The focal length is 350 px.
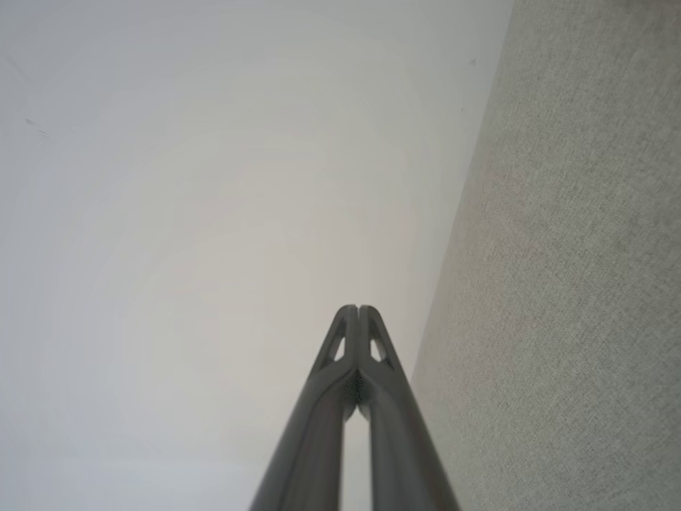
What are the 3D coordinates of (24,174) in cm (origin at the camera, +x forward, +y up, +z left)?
(52.4, 11.9, 46.3)

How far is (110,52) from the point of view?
1.569 feet

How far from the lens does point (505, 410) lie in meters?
0.242

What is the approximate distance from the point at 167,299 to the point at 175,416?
0.282 metres

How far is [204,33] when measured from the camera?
0.467 metres

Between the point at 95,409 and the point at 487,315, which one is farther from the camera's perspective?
the point at 95,409

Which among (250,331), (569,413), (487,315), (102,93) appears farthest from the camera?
(250,331)

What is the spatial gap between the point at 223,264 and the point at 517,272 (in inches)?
19.01

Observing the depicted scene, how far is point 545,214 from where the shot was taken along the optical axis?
20.9 centimetres

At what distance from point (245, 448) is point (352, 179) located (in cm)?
65.2

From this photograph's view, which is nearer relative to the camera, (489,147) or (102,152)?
(489,147)

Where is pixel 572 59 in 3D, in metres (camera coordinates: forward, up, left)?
(0.192, 0.112, -0.132)

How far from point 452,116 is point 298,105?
236 mm

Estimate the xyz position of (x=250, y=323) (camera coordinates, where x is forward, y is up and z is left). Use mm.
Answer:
(653, -126, 163)

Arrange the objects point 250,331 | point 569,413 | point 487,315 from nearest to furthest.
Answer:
point 569,413, point 487,315, point 250,331

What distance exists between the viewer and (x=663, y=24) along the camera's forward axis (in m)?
0.133

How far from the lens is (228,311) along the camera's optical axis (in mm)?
642

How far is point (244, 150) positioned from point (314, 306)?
281 mm

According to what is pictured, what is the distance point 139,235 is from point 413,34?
519 millimetres

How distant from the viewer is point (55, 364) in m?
0.664

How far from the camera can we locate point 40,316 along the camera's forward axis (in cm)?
62.1

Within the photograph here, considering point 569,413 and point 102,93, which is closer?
point 569,413

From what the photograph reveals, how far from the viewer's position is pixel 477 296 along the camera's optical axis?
0.301 metres
